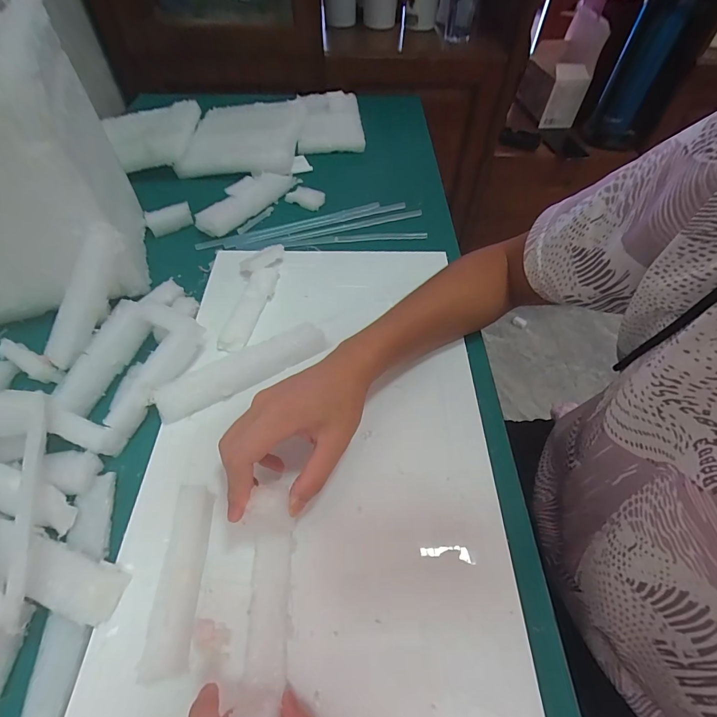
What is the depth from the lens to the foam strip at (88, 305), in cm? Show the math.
Edge pixels: (111, 225), (60, 370)
Real size parallel to the image plane ≈ 15.4 cm
Apparent size = √((111 − 60)² + (370 − 225)²) = 154 px
Focal length ≈ 380 px
Depth = focal length × real size / apparent size = 380 × 15.4 / 154 = 38.0 cm
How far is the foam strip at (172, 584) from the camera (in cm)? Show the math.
Edge pixels: (205, 486), (158, 681)
Real size parallel to the image plane ≈ 14.3 cm
Apparent size = √((205 − 158)² + (681 − 486)²) = 201 px
Depth = focal length × real size / apparent size = 380 × 14.3 / 201 = 27.0 cm
